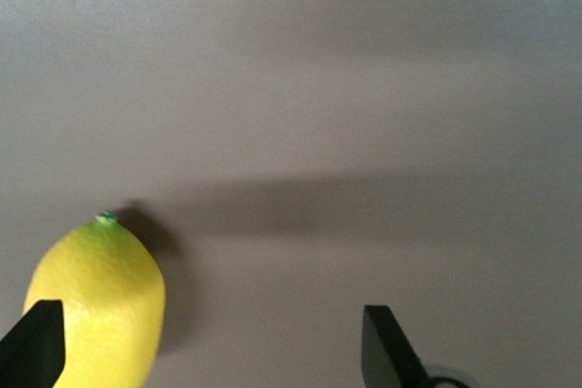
The yellow lemon at (98,314) left of the gripper? Reply YES or NO. Not visible? Then just say 'N/A'.
YES.

